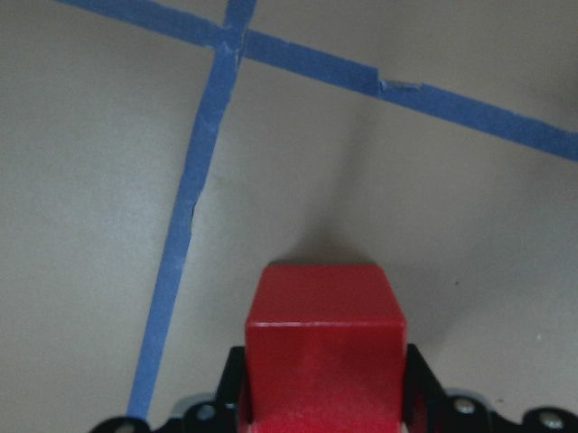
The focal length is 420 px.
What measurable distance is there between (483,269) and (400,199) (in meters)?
0.044

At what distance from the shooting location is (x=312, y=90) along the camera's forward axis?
0.155m

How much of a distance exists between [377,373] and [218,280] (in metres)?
0.077

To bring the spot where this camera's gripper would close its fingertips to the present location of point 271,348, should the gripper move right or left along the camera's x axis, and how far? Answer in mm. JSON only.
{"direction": "left", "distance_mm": 18}

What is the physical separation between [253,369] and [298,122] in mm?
89

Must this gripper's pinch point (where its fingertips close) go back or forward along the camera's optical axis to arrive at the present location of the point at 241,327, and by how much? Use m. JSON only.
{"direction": "forward", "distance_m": 0.020}

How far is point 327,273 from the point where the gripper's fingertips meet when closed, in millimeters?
36

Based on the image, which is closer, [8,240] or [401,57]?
[401,57]

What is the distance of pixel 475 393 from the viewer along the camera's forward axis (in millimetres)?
181

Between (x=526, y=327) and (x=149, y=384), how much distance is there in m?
0.165

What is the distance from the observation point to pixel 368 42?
0.149 m

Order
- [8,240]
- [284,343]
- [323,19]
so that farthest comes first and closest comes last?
1. [8,240]
2. [323,19]
3. [284,343]

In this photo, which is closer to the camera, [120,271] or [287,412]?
[287,412]

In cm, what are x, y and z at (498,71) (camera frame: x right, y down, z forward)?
(7.4, -5.2, 14.8)

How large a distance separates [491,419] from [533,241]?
0.273 feet

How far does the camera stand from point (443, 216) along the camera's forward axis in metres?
0.163

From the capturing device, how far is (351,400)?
0.434 ft

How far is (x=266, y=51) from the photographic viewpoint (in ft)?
0.500

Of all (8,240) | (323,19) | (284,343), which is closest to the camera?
(284,343)

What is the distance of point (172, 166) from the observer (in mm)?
165

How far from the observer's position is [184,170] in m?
0.165

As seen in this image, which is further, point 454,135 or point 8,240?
point 8,240

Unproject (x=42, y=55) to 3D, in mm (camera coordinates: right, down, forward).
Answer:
(-94, -62, 159)

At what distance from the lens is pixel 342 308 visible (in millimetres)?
134

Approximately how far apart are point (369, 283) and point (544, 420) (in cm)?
6.5

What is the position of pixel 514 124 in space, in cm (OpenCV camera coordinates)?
(8.2, -3.4, 15.2)

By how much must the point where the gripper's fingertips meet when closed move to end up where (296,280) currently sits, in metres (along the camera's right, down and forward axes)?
(-0.010, -0.034, -0.004)
